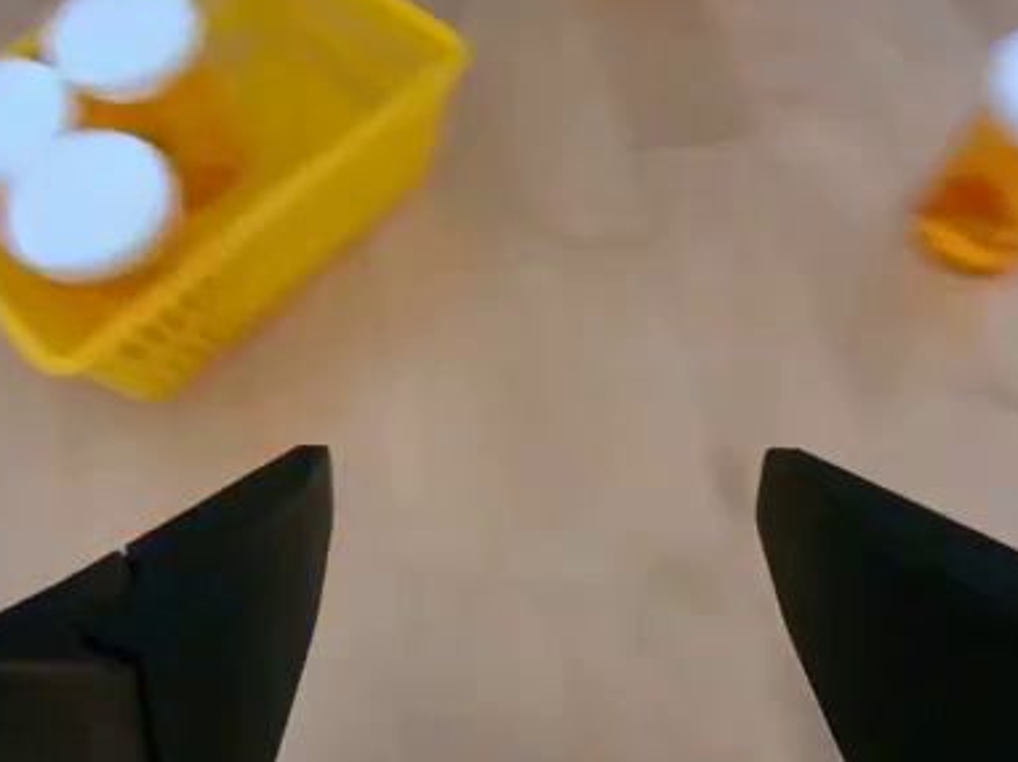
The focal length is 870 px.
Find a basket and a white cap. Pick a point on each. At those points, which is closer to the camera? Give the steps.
Basket: at (337, 62), depth ≈ 30.7 cm
White cap: at (89, 209), depth ≈ 21.5 cm
Comparison: 21.5 < 30.7
Closer: white cap
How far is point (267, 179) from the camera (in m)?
0.30
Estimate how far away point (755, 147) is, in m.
0.30
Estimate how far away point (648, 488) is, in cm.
24.3
